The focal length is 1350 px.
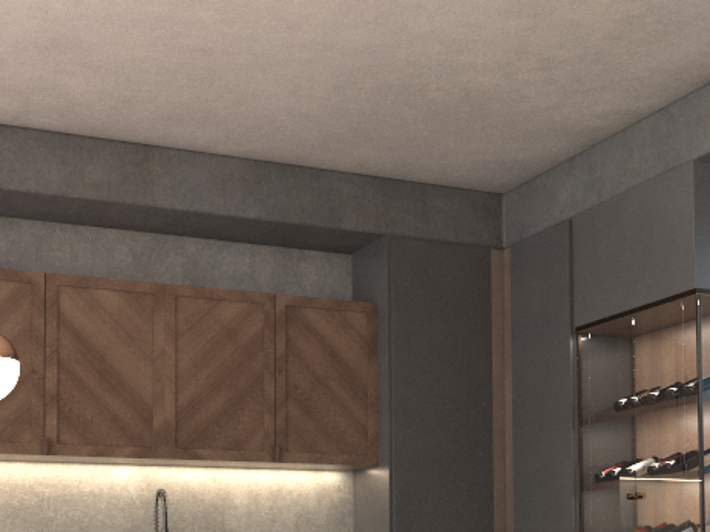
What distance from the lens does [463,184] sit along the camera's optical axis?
7.40m

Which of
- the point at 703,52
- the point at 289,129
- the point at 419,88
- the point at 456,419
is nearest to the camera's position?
the point at 703,52

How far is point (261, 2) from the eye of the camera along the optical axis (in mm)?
5242

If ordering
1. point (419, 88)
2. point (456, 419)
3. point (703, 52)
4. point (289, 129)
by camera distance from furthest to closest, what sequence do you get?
point (456, 419)
point (289, 129)
point (419, 88)
point (703, 52)

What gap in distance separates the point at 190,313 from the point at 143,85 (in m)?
1.28

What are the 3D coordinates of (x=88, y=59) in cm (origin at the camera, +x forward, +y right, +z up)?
(581, -106, 81)

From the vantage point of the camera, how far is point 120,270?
7152mm

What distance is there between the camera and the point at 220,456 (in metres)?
6.77

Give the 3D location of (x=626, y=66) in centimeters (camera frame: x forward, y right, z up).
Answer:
(575, 112, 82)

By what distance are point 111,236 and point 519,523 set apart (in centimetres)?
256

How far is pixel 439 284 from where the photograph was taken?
23.8 feet

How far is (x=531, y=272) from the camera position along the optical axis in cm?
714

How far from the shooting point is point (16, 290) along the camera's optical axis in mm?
6586

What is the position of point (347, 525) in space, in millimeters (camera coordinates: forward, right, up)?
(7308, -51, -1398)

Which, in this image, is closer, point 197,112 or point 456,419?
point 197,112

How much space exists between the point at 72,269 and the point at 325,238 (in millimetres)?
1296

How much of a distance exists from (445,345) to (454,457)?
595 millimetres

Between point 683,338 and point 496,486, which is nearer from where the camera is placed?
point 683,338

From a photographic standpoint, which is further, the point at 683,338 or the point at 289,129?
the point at 289,129

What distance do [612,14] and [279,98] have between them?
161 centimetres

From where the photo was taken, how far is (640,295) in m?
6.20

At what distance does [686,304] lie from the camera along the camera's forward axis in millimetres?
5883

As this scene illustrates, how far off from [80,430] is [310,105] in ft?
6.14
